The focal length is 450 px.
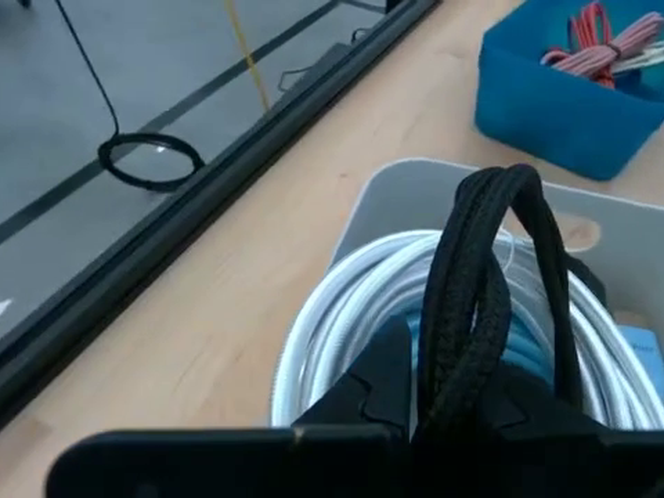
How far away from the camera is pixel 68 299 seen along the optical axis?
21.6 cm

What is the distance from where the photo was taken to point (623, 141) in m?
0.27

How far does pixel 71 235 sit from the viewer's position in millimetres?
1445

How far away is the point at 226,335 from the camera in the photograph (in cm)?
22.1

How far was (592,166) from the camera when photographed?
0.29 metres

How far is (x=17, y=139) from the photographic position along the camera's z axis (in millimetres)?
1743

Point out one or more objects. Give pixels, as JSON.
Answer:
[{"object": "black braided USB cable", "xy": [487, 299]}, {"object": "coiled white cable", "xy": [339, 325]}]

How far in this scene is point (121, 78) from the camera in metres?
2.00

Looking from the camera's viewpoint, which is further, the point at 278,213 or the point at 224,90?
the point at 224,90

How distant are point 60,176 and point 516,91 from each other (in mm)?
1696

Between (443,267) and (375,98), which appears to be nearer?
(443,267)

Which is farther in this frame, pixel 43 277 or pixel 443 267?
pixel 43 277

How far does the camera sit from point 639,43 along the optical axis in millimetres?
318

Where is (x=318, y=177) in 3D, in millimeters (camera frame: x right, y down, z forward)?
(-8, -46, 294)

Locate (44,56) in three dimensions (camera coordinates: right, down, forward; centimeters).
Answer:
(-127.6, -86.2, 211.4)

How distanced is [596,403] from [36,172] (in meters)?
1.89

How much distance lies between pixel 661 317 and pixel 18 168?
6.303 ft

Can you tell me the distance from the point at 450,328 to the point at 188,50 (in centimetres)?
238.5
